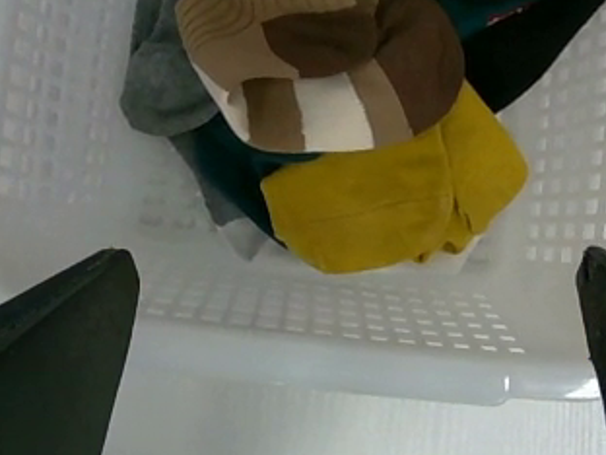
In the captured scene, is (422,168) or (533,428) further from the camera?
(533,428)

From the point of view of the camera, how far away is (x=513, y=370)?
0.266 meters

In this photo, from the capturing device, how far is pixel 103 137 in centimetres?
35.1

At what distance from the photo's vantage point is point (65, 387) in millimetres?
121

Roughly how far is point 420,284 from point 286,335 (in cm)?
10.7

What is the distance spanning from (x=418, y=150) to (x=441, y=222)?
0.031 metres

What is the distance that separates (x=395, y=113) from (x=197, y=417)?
0.573 feet

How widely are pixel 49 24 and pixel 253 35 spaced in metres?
0.081

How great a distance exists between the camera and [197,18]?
313 millimetres

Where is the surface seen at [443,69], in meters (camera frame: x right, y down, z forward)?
(0.057, -0.065, 0.303)

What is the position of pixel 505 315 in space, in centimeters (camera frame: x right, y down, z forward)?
(8.7, 3.8, 32.5)

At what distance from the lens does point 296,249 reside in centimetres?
31.9

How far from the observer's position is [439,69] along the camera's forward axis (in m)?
0.301

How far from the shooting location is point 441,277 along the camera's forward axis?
360mm

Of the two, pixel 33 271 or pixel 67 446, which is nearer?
pixel 67 446

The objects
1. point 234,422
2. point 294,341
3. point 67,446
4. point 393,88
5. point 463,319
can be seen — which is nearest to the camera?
point 67,446

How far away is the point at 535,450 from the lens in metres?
0.367

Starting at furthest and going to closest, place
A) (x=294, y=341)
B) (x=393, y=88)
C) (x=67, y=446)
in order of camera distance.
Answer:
(x=393, y=88)
(x=294, y=341)
(x=67, y=446)

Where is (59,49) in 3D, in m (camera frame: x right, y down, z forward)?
(-0.099, -0.072, 0.308)

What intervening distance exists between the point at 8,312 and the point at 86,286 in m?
0.016

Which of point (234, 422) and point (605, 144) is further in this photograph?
point (234, 422)

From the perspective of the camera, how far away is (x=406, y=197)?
30.3 centimetres

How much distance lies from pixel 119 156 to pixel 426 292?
0.513 feet
